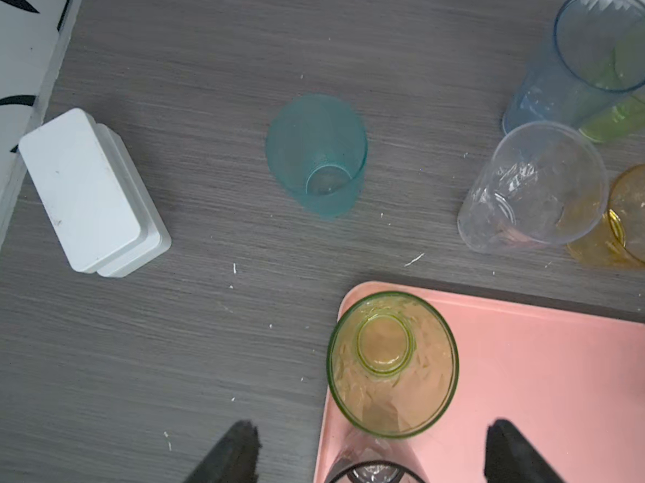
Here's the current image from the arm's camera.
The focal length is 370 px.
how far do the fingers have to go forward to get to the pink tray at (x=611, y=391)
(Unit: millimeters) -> 195
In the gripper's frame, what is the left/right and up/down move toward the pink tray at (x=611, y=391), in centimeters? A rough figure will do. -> 24 right and 21 down
